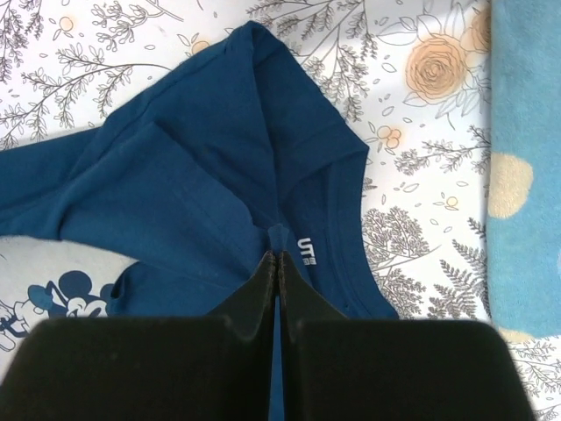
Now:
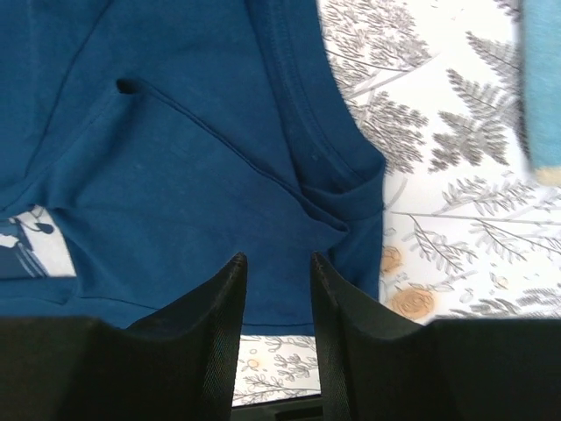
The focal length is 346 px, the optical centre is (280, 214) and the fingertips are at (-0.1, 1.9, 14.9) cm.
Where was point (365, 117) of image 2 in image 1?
[384, 283]
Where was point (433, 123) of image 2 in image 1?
[429, 290]
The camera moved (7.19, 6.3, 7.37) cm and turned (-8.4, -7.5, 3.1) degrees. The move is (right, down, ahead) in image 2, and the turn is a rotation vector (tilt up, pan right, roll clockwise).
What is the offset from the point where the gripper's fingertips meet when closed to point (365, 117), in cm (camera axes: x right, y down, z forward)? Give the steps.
Match in image 1: (384, 283)
Lens distortion: small
With the camera's turn undone = (384, 283) rotated by (8.4, 7.5, -3.1) degrees = (436, 226)
Shift in y = 226 - 117 = 109 px
Pixels from centre = 226 - 214 = 12 px
Depth = (focal length * move down - pixels from centre * move ahead) / shift = (346 * 6.3 - 12 * 7.37) / 109 = (2179.8 - 88.44) / 109 = 2091.36 / 109 = 19.2 cm
Right of the camera = (x - centre x) * depth / focal length = (365 - 280) * 19.2 / 346 = 4.7 cm
Down from the camera = (y - centre y) * depth / focal length = (117 - 214) * 19.2 / 346 = -5.4 cm
Offset = (right, down, depth) - fingertips = (4.7, -5.4, 19.2) - (-0.1, 1.9, 14.9) = (4.8, -7.3, 4.3) cm
Would the fingertips close on that exact spot? no
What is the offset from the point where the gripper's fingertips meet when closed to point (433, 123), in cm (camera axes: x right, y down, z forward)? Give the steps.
Match in image 1: (429, 290)
Lens distortion: small
With the camera's turn undone = (429, 290) rotated by (8.4, 7.5, -3.1) degrees = (485, 232)
Shift in y = 232 - 123 = 109 px
Pixels from centre = 232 - 214 = 18 px
Depth = (focal length * move down - pixels from centre * move ahead) / shift = (346 * 6.3 - 18 * 7.37) / 109 = (2179.8 - 132.66) / 109 = 2047.14 / 109 = 18.8 cm
Right of the camera = (x - centre x) * depth / focal length = (433 - 280) * 18.8 / 346 = 8.3 cm
Down from the camera = (y - centre y) * depth / focal length = (123 - 214) * 18.8 / 346 = -4.9 cm
Offset = (right, down, depth) - fingertips = (8.3, -4.9, 18.8) - (-0.1, 1.9, 14.9) = (8.4, -6.8, 3.9) cm
Would the fingertips close on that exact spot? no
